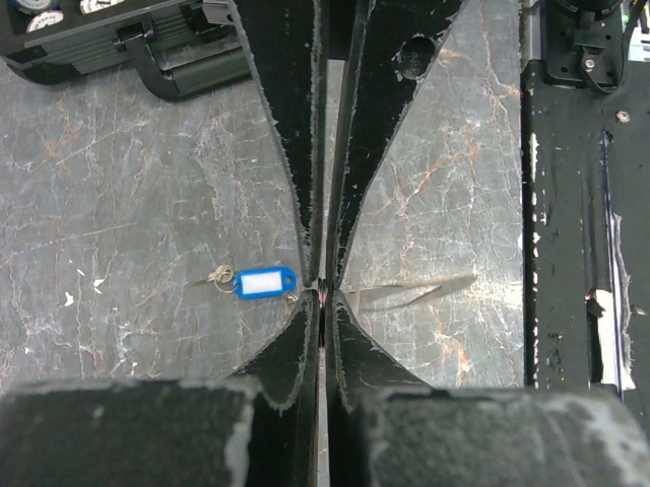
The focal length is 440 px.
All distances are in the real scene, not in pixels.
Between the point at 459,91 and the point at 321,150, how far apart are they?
0.321m

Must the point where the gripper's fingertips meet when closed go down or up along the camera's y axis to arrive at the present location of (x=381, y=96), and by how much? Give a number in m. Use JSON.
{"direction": "up", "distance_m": 0.053}

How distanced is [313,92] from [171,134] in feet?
1.037

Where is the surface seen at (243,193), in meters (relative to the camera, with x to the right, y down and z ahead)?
(-0.067, -0.041, 0.363)

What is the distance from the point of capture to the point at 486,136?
37.5 cm

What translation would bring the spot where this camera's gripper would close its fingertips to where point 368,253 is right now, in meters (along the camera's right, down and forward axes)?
(0.035, -0.011, 0.197)

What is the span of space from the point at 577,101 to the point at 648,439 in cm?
27.3

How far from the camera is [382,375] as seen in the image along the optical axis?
0.080 m

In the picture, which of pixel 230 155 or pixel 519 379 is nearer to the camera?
pixel 519 379

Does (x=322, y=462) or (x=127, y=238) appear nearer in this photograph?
(x=322, y=462)

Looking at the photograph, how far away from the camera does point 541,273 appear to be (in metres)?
0.338

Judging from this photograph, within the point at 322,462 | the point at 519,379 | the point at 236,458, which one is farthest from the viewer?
the point at 519,379

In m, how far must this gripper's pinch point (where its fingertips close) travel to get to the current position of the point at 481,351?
0.217

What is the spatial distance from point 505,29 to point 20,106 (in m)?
0.449

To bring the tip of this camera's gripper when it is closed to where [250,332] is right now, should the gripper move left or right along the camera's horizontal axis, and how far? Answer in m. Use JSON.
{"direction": "left", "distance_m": 0.055}

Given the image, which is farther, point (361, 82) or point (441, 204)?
point (441, 204)

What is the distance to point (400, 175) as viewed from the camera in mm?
365

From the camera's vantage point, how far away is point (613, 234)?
0.343 metres

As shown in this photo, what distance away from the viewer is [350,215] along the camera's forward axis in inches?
4.83

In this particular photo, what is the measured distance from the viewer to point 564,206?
35.3 cm

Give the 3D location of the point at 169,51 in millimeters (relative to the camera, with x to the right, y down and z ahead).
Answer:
(-136, -168, 382)

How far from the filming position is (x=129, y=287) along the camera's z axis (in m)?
0.342

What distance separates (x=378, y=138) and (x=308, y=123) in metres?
0.018

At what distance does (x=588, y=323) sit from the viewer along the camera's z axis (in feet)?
1.071

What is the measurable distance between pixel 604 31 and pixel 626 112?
7.8 centimetres

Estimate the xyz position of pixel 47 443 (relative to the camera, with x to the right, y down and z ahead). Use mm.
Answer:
(-20, 14, 31)

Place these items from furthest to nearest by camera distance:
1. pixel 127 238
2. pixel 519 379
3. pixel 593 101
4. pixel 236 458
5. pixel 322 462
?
pixel 593 101 → pixel 127 238 → pixel 519 379 → pixel 322 462 → pixel 236 458
